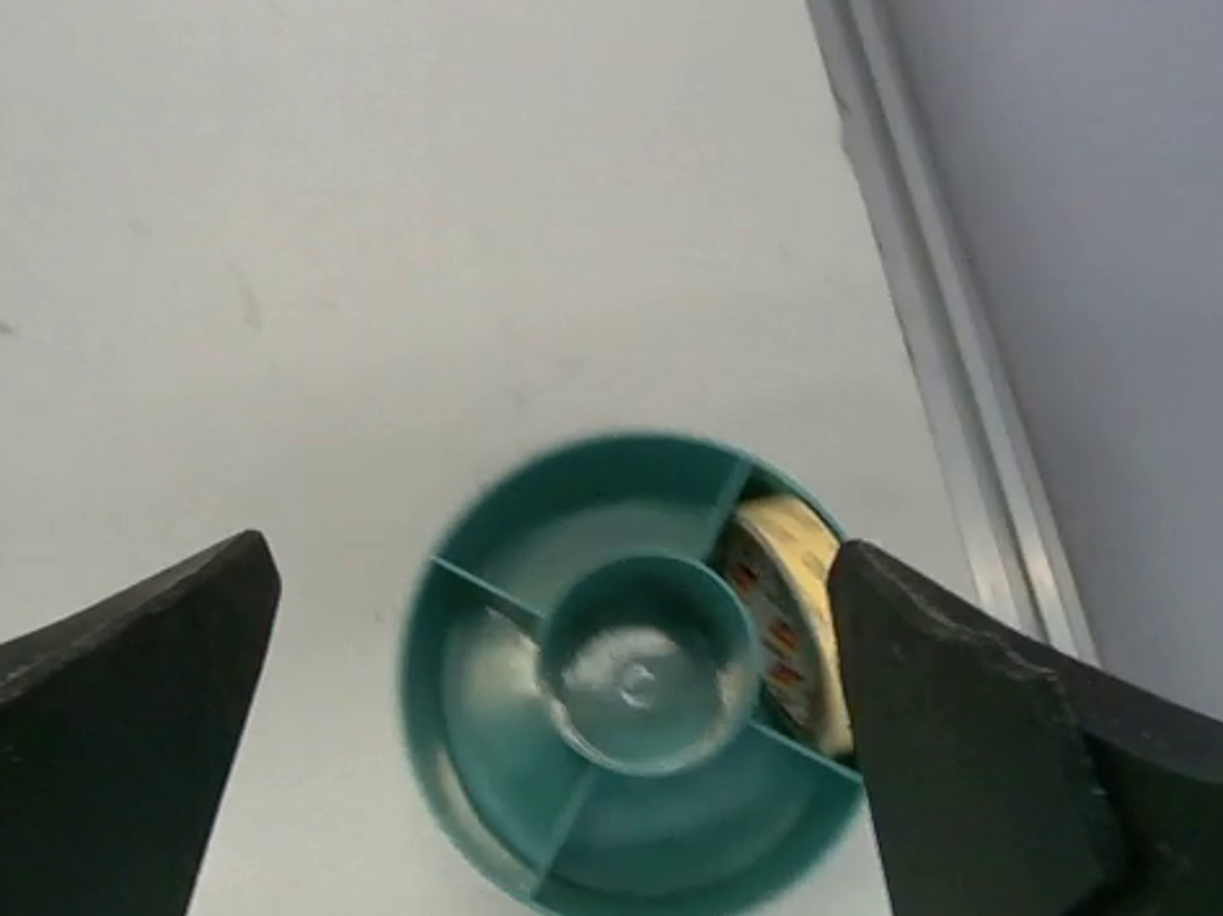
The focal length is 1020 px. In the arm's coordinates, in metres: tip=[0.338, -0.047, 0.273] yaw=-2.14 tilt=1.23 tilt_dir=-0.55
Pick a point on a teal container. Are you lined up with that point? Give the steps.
Teal container: pixel (639, 759)
Going straight down, the gripper lands at: (600, 695)
Error right in the image ≈ 0.012 m
Error up in the image ≈ -0.021 m
Image right, in the arm's axes = (cos(yaw), sin(yaw)) = (cos(-2.14), sin(-2.14)) = (-0.539, -0.842)
Image up, in the arm's axes = (-sin(yaw), cos(yaw)) = (0.842, -0.539)
Move = error right × image right + error up × image up = 0.012 × (-0.539, -0.842) + (-0.021) × (0.842, -0.539) = (-0.024, 0.001) m
New position = tip + move = (0.338, -0.047) + (-0.024, 0.001) = (0.314, -0.046) m
Distance to move = √((-0.024)² + 0.001²) = 0.024 m
Lined up (within 0.02 m)? 0.024 ≥ 0.02, so no
